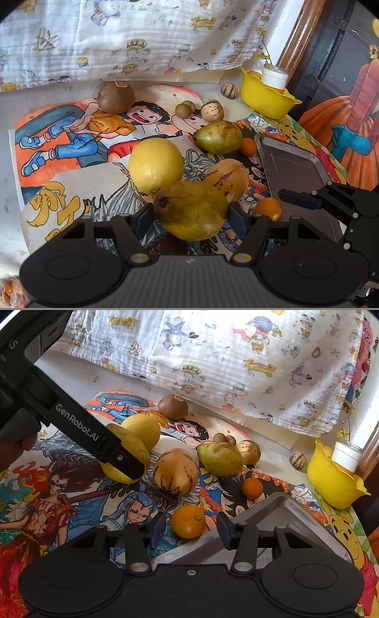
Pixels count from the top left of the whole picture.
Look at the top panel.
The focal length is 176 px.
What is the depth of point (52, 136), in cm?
17.3
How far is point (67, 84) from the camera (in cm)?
20.8
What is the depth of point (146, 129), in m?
0.261
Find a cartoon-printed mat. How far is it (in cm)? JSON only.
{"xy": [71, 187], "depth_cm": 13.9}
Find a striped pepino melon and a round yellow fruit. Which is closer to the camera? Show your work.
Striped pepino melon: at (227, 179), depth ~ 17.6 cm
Round yellow fruit: at (155, 166), depth ~ 15.4 cm
Comparison: 15.4 < 17.6
Closer: round yellow fruit
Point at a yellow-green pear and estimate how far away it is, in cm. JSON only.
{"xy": [191, 209], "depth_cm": 12.4}
